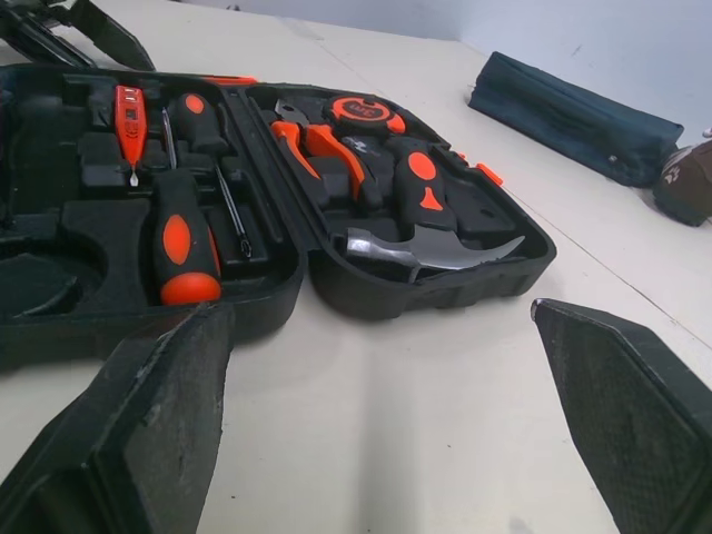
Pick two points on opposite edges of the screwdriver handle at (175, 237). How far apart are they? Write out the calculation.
True size ≈ 2.3 cm
Edges: (154, 240), (210, 233)
Size in pixels = √((210 − 154)² + (240 − 233)²) = 56 px
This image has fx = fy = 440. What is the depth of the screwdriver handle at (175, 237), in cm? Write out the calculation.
Distance = focal length × true size ÷ size in pixels = 440 × 2.3 ÷ 56 = 18.1 cm
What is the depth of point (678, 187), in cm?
40.0
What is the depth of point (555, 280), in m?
0.270
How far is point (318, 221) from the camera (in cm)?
21.4
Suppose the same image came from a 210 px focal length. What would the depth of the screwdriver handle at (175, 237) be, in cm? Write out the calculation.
Distance = focal length × true size ÷ size in pixels = 210 × 2.3 ÷ 56 = 8.6 cm
